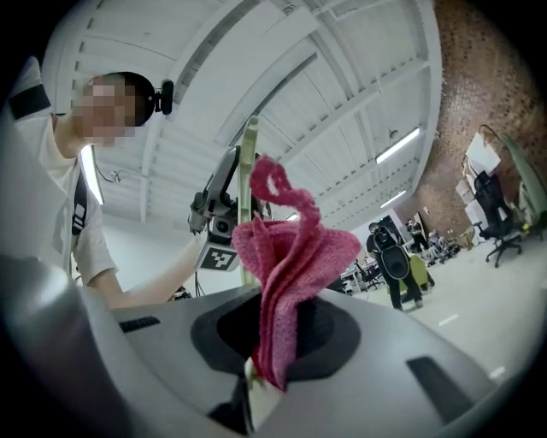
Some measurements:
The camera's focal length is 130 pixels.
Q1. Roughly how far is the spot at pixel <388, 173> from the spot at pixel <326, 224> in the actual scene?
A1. 3.11 metres

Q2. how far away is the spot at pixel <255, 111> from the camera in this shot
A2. About 1.12 metres from the camera.

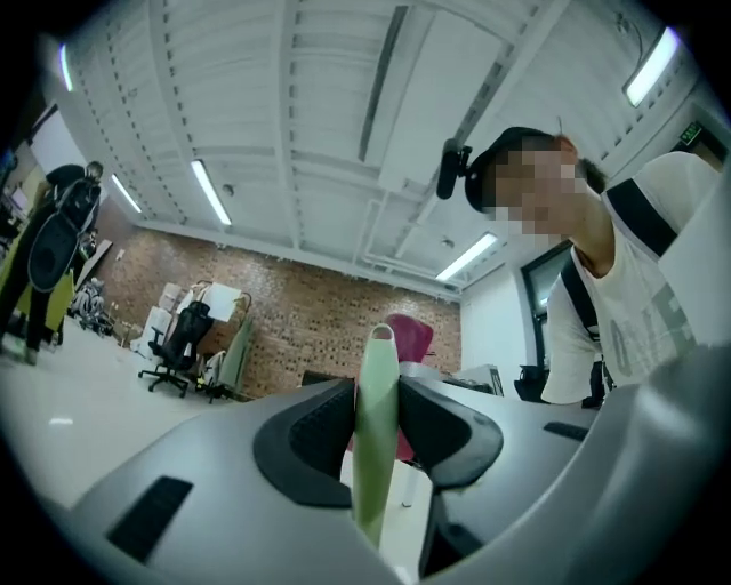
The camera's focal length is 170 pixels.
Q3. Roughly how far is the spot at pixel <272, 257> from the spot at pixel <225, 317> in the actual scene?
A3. 1.39 metres

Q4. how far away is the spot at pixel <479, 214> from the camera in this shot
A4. About 2.03 metres from the camera.

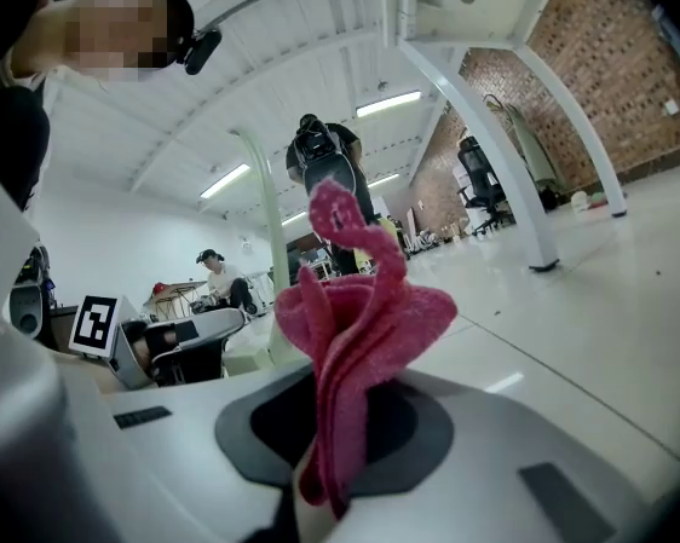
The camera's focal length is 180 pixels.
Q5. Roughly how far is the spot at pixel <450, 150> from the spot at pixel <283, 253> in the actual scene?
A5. 4.57 metres

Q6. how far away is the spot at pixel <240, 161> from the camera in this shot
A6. About 3.01 metres from the camera.

